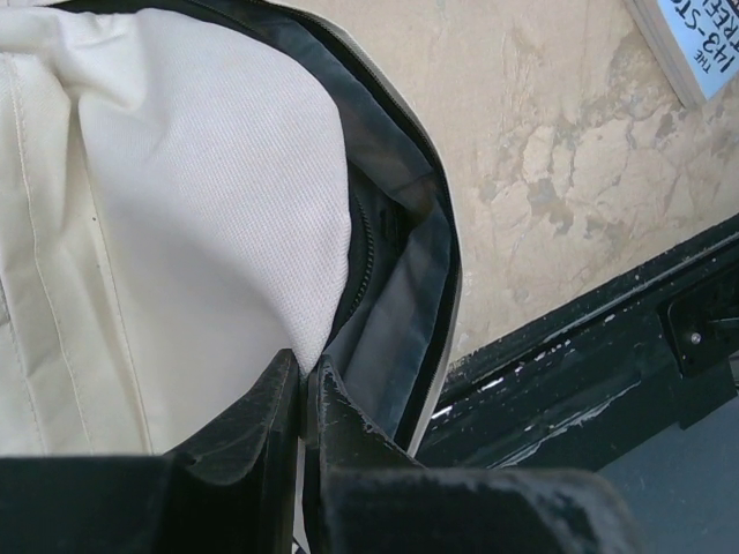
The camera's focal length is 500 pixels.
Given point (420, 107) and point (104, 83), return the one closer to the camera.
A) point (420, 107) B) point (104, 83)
B
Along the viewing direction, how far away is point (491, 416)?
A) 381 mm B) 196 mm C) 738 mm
A
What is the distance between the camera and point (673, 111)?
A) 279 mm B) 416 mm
B
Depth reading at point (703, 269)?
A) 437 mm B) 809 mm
A
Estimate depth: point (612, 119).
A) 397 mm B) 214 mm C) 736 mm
A
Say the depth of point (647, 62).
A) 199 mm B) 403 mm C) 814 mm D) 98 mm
B
